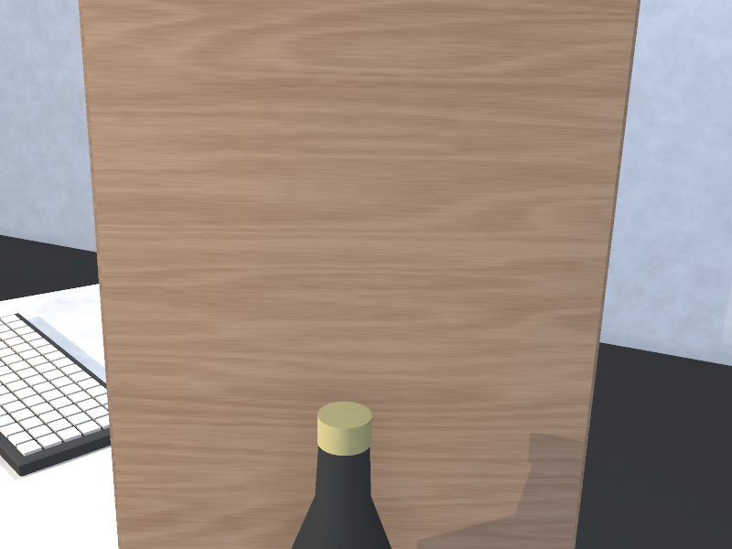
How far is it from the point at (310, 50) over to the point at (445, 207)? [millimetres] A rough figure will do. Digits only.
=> 112
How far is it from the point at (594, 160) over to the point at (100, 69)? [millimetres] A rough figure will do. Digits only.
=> 267
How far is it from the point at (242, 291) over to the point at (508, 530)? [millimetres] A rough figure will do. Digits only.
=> 228
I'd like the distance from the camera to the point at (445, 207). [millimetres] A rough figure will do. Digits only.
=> 595
